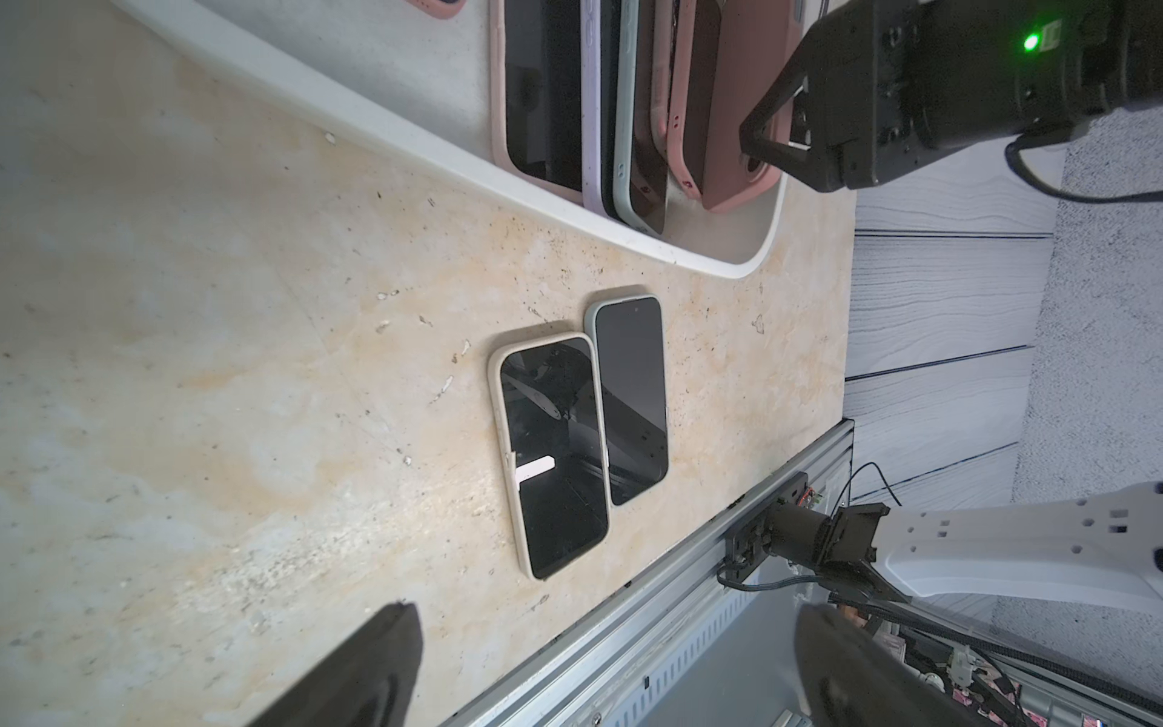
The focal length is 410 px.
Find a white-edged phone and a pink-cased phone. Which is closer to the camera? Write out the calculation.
White-edged phone: pixel (543, 374), depth ≈ 24.9 cm
Pink-cased phone: pixel (494, 64), depth ≈ 21.1 cm
Comparison: 21.1 < 24.9
Closer: pink-cased phone
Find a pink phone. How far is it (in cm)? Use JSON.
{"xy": [696, 31], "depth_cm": 25.0}
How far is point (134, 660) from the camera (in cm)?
15.4
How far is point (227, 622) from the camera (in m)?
0.171
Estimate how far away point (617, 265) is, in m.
0.295
